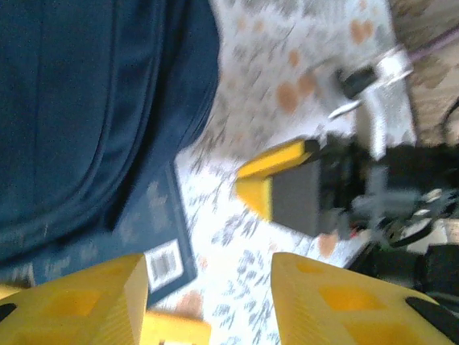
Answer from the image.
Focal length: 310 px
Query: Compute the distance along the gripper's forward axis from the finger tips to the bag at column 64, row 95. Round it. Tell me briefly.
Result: Close to 3 inches.
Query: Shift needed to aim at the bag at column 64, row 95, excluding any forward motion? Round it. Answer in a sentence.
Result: Move 3 inches to the left and 1 inch up to align with the bag at column 64, row 95.
